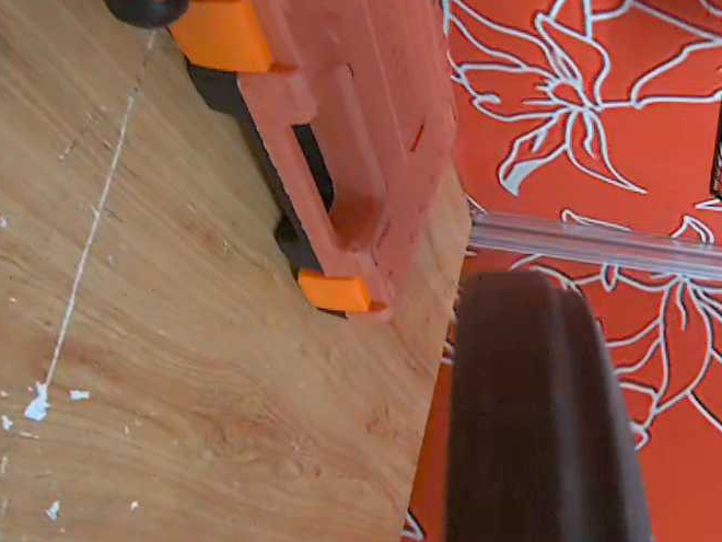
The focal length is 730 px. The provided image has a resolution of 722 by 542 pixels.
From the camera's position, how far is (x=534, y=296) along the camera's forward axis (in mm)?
85

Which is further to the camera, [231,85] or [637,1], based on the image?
[637,1]

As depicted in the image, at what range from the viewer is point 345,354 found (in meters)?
0.604

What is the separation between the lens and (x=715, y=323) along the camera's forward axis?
33.95 inches

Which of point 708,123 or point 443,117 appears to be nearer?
point 443,117

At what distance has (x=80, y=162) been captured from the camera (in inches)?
13.07

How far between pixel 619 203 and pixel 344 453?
1.503 feet

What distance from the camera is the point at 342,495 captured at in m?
0.633

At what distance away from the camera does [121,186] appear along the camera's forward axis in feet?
1.160

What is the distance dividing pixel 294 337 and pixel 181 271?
0.433 ft

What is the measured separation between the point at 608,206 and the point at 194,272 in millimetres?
610

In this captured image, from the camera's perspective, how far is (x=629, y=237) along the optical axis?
3.007ft

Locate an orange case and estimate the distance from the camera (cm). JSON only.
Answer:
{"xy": [310, 0], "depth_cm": 35.9}

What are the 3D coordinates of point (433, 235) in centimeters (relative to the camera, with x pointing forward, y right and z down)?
(78.7, 8.1, -3.5)

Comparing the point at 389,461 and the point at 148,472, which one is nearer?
the point at 148,472

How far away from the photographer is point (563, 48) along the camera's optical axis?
0.656 metres

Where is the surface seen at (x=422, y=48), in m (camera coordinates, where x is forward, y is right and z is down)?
(0.503, 0.045, -0.139)

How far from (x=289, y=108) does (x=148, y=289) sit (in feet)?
0.328
